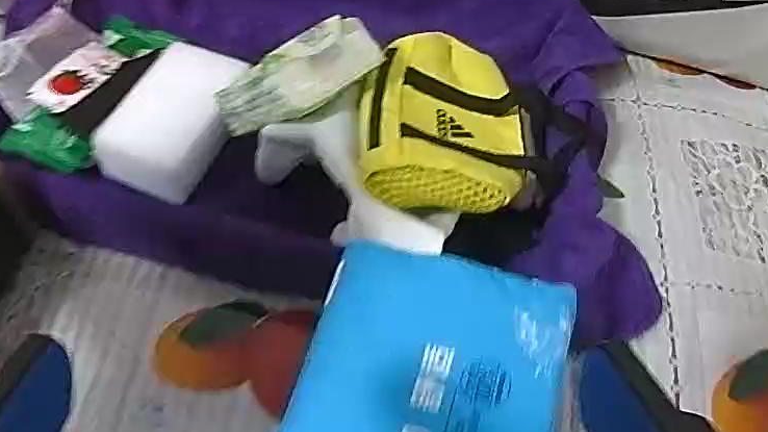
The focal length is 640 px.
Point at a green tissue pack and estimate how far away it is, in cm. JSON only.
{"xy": [303, 75], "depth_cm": 26.1}
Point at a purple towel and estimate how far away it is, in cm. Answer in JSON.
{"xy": [209, 226], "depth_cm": 26.6}
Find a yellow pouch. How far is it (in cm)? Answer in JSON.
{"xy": [443, 122], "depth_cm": 28.1}
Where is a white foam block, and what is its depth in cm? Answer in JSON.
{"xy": [162, 122], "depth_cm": 30.7}
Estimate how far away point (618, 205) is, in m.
0.301
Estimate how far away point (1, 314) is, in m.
0.280
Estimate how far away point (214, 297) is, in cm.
28.5
